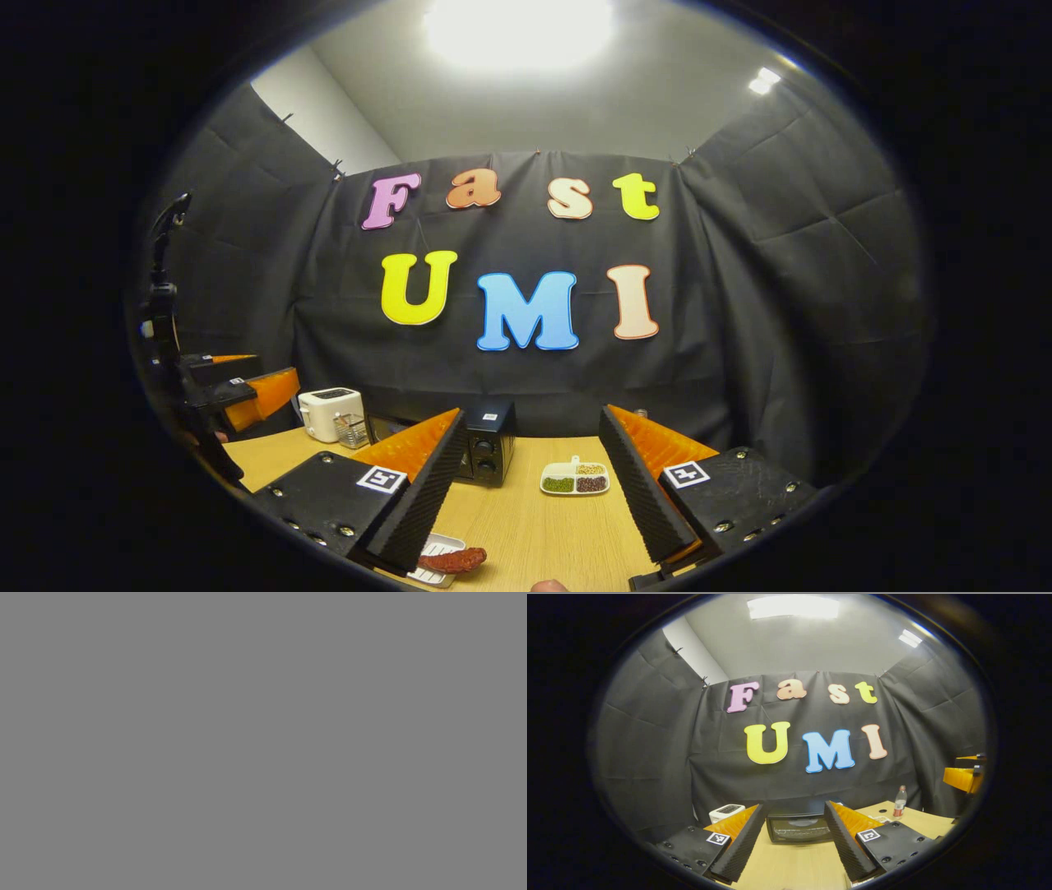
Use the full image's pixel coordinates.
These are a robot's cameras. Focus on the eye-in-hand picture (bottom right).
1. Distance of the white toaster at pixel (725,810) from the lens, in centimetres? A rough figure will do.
The white toaster at pixel (725,810) sits about 58 cm away.
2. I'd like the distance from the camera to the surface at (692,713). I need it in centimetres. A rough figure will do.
Roughly 94 cm.
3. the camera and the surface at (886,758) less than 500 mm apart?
no
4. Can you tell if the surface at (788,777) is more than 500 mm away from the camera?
yes
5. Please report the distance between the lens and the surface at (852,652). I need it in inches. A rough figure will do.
Its depth is about 55 in.
